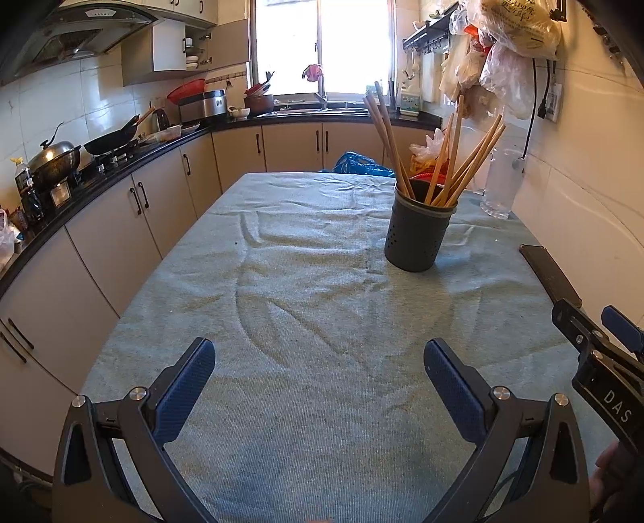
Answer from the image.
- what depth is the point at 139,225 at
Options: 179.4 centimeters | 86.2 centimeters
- 86.2 centimeters
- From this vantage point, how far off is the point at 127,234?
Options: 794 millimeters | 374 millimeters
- 794 millimeters
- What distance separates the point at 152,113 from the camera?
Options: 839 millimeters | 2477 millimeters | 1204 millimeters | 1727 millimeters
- 1204 millimeters
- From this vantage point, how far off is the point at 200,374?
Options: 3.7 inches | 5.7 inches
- 3.7 inches
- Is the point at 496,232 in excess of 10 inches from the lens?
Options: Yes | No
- Yes
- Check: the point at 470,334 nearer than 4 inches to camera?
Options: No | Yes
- No
